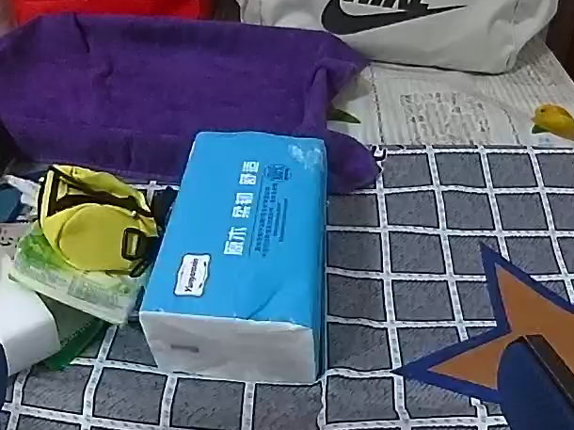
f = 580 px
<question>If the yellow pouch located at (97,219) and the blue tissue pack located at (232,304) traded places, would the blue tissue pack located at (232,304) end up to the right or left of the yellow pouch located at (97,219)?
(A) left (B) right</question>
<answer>(A) left</answer>
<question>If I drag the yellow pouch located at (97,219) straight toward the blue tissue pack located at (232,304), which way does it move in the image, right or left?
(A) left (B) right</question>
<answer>(B) right</answer>
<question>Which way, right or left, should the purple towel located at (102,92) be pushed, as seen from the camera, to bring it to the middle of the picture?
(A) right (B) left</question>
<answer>(A) right</answer>
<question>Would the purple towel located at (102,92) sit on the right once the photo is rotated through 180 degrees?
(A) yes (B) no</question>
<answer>(A) yes</answer>
